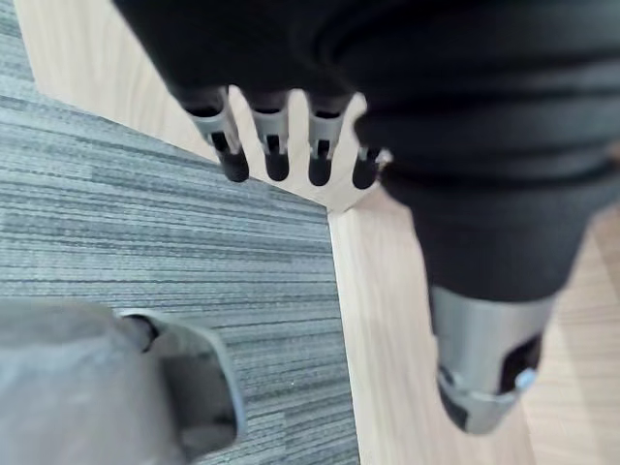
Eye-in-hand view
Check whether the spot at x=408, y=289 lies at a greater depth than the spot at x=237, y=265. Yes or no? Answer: Yes
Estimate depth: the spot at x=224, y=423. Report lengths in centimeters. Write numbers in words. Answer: Nine centimetres
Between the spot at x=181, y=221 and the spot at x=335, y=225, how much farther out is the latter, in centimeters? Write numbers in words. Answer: Twelve centimetres
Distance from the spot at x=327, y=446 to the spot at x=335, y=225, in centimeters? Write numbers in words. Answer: Thirty-four centimetres
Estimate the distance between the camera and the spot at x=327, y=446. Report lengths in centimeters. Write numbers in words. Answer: Forty-two centimetres
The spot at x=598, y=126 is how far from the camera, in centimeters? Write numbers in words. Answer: Four centimetres
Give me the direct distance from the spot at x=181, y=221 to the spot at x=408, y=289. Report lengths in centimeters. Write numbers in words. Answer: Thirty-eight centimetres
